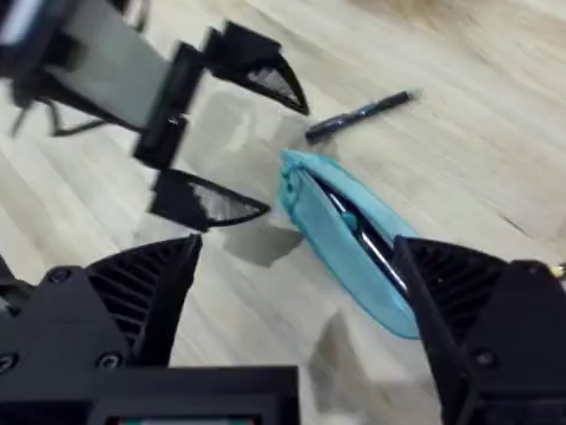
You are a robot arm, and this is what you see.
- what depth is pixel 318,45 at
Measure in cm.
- About 56.5 centimetres from the camera.
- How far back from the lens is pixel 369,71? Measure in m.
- It's roughly 0.531 metres from the lens.
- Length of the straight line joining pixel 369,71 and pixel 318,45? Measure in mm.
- It comes to 83 millimetres.
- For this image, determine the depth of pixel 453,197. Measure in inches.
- Pixel 453,197 sits about 17.9 inches away.
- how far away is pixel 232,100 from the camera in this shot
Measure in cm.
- About 57.8 centimetres.
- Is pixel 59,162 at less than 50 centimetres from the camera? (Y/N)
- N
